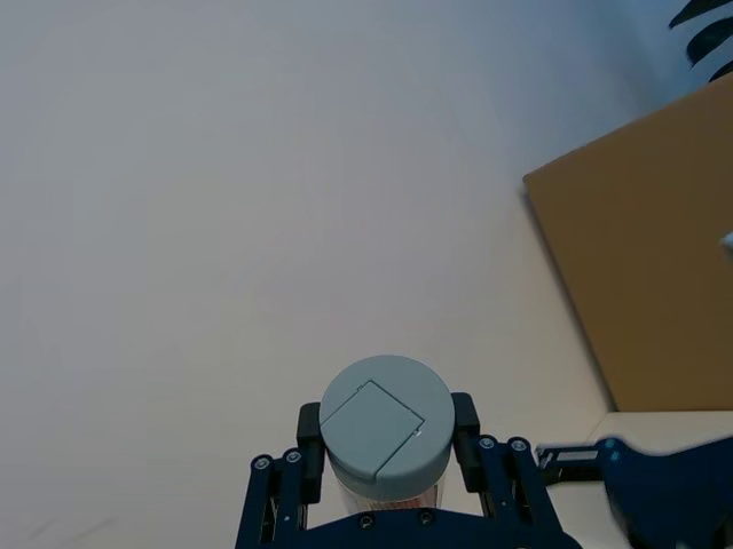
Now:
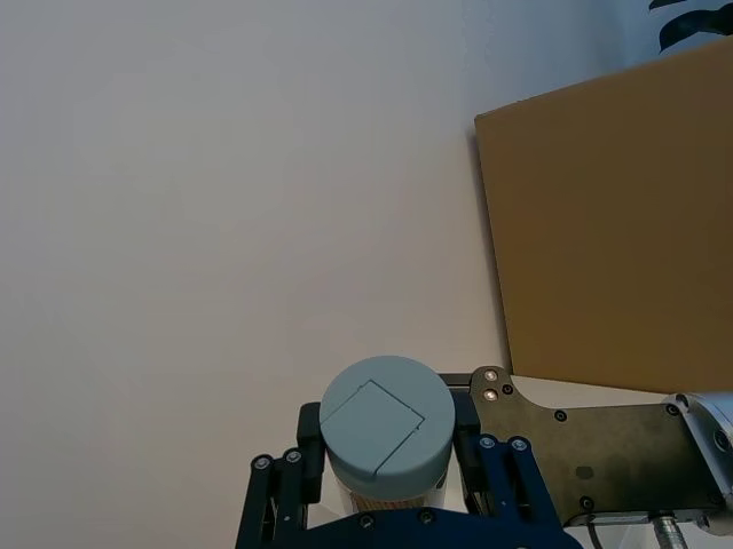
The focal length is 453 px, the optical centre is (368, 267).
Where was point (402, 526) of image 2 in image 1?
on the gripper
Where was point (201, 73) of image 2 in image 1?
[292, 208]
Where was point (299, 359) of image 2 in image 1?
hidden
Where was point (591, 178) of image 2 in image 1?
[650, 211]
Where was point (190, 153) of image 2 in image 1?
[295, 273]
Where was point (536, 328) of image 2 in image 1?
[632, 363]
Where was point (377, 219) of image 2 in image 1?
[454, 290]
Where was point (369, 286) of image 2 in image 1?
[460, 353]
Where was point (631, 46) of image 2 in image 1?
[662, 63]
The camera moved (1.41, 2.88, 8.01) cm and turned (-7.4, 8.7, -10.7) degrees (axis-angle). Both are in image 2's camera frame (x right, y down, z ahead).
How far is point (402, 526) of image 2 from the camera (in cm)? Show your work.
In image 1: it moves with the camera, so can't triangulate
Estimated depth ≈ 12.7 cm
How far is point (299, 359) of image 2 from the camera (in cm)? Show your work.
In image 1: hidden, so can't triangulate
Estimated depth ≈ 55.5 cm
